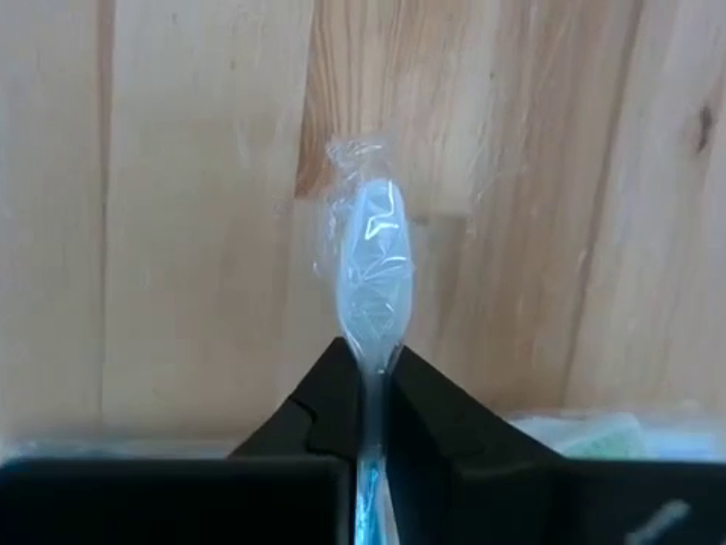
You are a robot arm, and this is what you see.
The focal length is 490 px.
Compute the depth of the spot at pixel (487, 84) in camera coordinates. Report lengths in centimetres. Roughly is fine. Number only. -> 12
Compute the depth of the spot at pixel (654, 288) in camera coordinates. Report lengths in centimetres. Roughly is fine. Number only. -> 14
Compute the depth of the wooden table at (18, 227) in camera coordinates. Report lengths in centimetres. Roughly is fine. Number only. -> 11
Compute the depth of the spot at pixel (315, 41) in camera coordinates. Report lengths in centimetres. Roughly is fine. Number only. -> 11
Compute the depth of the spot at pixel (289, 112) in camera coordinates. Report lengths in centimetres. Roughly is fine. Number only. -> 11
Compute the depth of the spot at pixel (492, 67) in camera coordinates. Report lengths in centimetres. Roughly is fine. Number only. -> 12
